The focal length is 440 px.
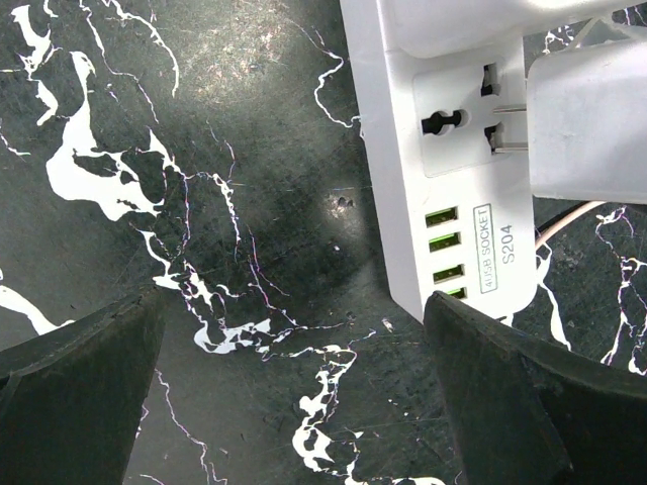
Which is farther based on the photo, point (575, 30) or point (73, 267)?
point (575, 30)

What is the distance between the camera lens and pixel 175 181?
0.156 meters

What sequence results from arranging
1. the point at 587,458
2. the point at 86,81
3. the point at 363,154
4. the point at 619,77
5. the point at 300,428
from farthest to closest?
the point at 300,428 > the point at 363,154 > the point at 86,81 > the point at 619,77 > the point at 587,458

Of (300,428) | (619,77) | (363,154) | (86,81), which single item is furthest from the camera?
(300,428)

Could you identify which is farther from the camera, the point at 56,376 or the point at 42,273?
the point at 42,273

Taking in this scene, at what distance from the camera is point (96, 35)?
13.9cm

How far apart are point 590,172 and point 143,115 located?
140 mm

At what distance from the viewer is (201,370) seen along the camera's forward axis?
178 millimetres

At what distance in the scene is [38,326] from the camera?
0.512 feet

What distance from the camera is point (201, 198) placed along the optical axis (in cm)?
16.1

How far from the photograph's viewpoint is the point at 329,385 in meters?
0.196

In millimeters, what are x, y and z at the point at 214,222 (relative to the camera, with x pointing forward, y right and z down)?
(164, -41, -7)

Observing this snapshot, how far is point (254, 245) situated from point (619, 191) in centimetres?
11.8

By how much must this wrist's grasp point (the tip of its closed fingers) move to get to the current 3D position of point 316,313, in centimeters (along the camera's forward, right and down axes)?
(3.6, 0.7, 1.1)

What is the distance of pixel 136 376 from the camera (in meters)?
0.122

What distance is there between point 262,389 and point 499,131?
0.452ft

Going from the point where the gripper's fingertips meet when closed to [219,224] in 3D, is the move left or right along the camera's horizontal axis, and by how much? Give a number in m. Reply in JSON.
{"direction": "left", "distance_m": 0.029}

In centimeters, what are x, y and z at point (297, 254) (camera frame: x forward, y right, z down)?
(17.6, -1.1, 0.5)

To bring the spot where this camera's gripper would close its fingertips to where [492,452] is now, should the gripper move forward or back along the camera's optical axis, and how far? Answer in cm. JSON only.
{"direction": "back", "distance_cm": 4.9}

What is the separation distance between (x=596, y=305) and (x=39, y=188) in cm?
25.3

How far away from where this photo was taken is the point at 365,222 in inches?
7.09

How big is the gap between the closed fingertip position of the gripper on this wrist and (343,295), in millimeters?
42

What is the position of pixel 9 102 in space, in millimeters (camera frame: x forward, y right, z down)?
(137, -103, -46)

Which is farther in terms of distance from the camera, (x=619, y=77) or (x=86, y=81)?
(x=86, y=81)

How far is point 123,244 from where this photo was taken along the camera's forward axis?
0.157 m

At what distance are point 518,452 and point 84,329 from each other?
9.8 centimetres

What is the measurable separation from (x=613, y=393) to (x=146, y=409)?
16.7 cm
